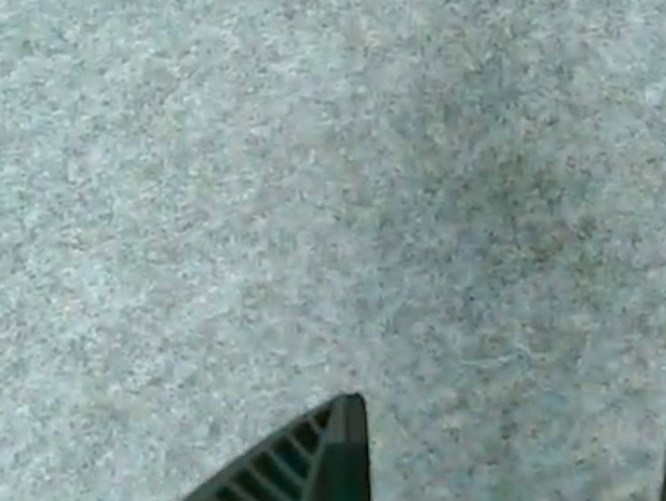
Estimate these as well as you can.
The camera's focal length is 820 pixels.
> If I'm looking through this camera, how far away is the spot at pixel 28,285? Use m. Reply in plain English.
Looking through the camera, the spot at pixel 28,285 is about 0.274 m away.
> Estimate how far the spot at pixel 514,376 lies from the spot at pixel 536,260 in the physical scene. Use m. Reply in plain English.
The 3D distance between the spot at pixel 536,260 and the spot at pixel 514,376 comes to 0.037 m.
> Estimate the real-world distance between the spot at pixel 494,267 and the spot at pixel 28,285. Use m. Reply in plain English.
The spot at pixel 494,267 and the spot at pixel 28,285 are 0.149 m apart.
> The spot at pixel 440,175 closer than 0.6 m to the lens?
Yes.
